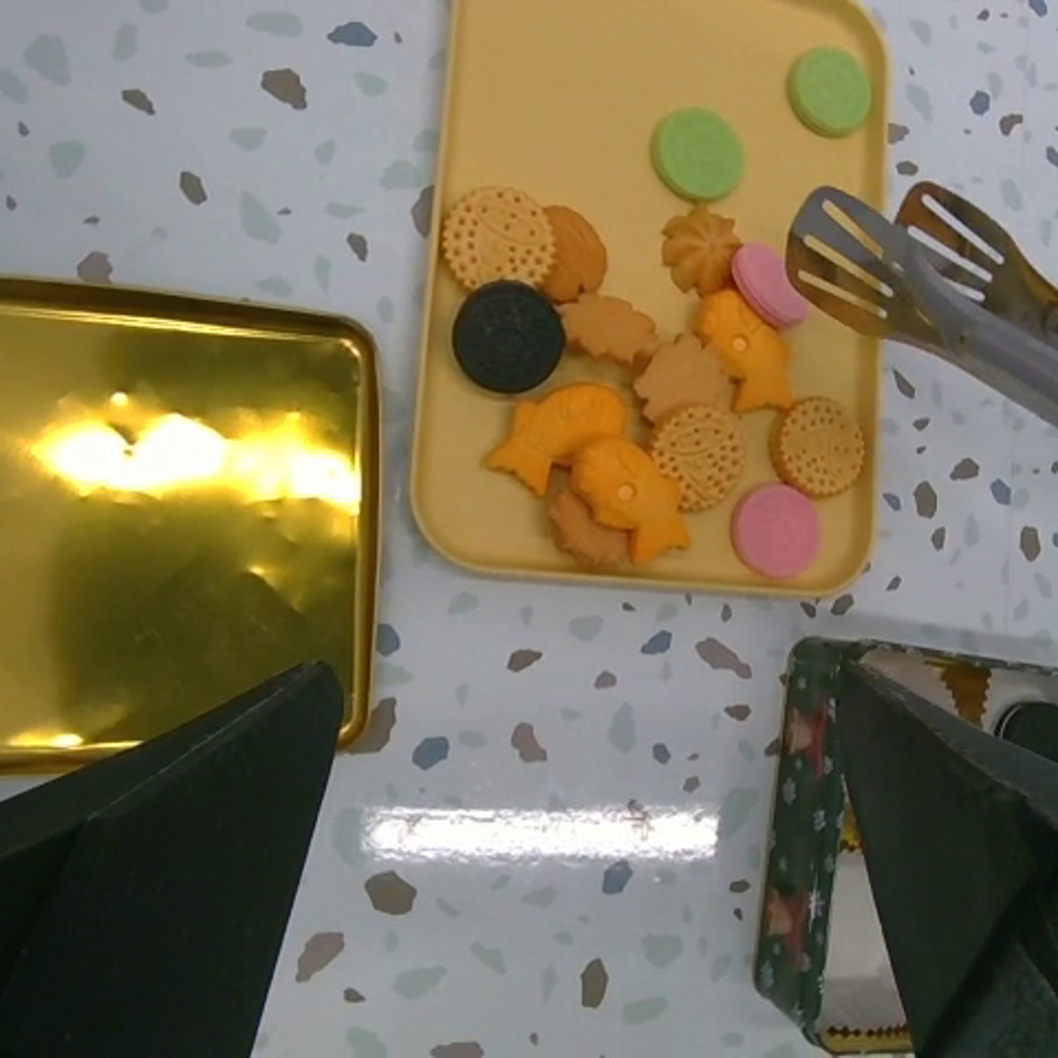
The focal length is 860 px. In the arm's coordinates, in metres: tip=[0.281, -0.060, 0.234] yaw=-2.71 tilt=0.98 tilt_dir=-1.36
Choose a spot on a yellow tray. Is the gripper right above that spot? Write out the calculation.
Yellow tray: at (560, 89)
Spot straight below the gripper: (440, 644)
Gap right in the picture: about 0.047 m
Gap up in the picture: about 0.253 m
Picture right, in the arm's axes = (cos(yaw), sin(yaw)) = (cos(-2.71), sin(-2.71)) = (-0.908, -0.418)
Picture up, in the arm's axes = (-sin(yaw), cos(yaw)) = (0.418, -0.908)
Move = gap right * picture right + gap up * picture up = 0.047 * (-0.908, -0.418) + 0.253 * (0.418, -0.908) = (0.063, -0.249) m
New position = tip + move = (0.281, -0.060) + (0.063, -0.249) = (0.344, -0.309) m
Distance to move = sqrt(0.063^2 + (-0.249)^2) = 0.257 m
Lined up (within 0.02 m)? 0.257 >= 0.02, so no
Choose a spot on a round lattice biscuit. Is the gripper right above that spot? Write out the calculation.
Round lattice biscuit: at (697, 450)
Spot straight below the gripper: (440, 644)
Gap right in the picture: about 0.108 m
Gap up in the picture: about 0.086 m
Picture right, in the arm's axes = (cos(yaw), sin(yaw)) = (cos(-2.71), sin(-2.71)) = (-0.908, -0.418)
Picture up, in the arm's axes = (-sin(yaw), cos(yaw)) = (0.418, -0.908)
Move = gap right * picture right + gap up * picture up = 0.108 * (-0.908, -0.418) + 0.086 * (0.418, -0.908) = (-0.062, -0.123) m
New position = tip + move = (0.281, -0.060) + (-0.062, -0.123) = (0.219, -0.183) m
Distance to move = sqrt((-0.062)^2 + (-0.123)^2) = 0.138 m
Lined up (within 0.02 m)? 0.138 >= 0.02, so no
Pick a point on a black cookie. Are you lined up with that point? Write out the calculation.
Black cookie: at (508, 336)
Spot straight below the gripper: (440, 644)
Gap right in the picture: about 0.022 m
Gap up in the picture: about 0.126 m
Picture right, in the arm's axes = (cos(yaw), sin(yaw)) = (cos(-2.71), sin(-2.71)) = (-0.908, -0.418)
Picture up, in the arm's axes = (-sin(yaw), cos(yaw)) = (0.418, -0.908)
Move = gap right * picture right + gap up * picture up = 0.022 * (-0.908, -0.418) + 0.126 * (0.418, -0.908) = (0.033, -0.124) m
New position = tip + move = (0.281, -0.060) + (0.033, -0.124) = (0.314, -0.184) m
Distance to move = sqrt(0.033^2 + (-0.124)^2) = 0.128 m
Lined up (within 0.02 m)? 0.128 >= 0.02, so no
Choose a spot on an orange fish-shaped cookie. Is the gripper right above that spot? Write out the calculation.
Orange fish-shaped cookie: at (580, 413)
Spot straight below the gripper: (440, 644)
Gap right in the picture: about 0.054 m
Gap up in the picture: about 0.098 m
Picture right, in the arm's axes = (cos(yaw), sin(yaw)) = (cos(-2.71), sin(-2.71)) = (-0.908, -0.418)
Picture up, in the arm's axes = (-sin(yaw), cos(yaw)) = (0.418, -0.908)
Move = gap right * picture right + gap up * picture up = 0.054 * (-0.908, -0.418) + 0.098 * (0.418, -0.908) = (-0.008, -0.112) m
New position = tip + move = (0.281, -0.060) + (-0.008, -0.112) = (0.273, -0.172) m
Distance to move = sqrt((-0.008)^2 + (-0.112)^2) = 0.112 m
Lined up (within 0.02 m)? 0.112 >= 0.02, so no
